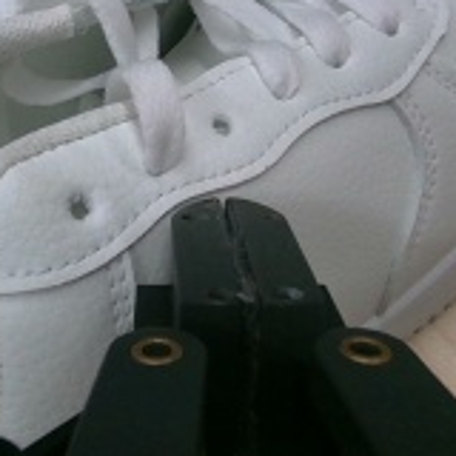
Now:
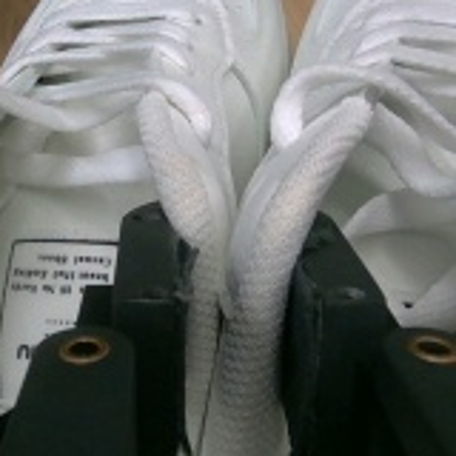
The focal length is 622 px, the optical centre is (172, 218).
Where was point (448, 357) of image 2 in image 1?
on the gripper
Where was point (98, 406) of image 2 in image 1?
on the gripper
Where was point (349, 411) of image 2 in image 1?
on the gripper
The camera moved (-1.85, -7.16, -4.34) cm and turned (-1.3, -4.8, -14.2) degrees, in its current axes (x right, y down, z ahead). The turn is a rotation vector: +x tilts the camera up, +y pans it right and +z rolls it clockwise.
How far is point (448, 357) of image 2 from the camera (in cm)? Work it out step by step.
In image 1: it moves with the camera, so can't triangulate
Estimated depth ~ 7.0 cm
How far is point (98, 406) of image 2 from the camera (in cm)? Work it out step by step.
In image 1: it moves with the camera, so can't triangulate
Estimated depth ~ 6.3 cm
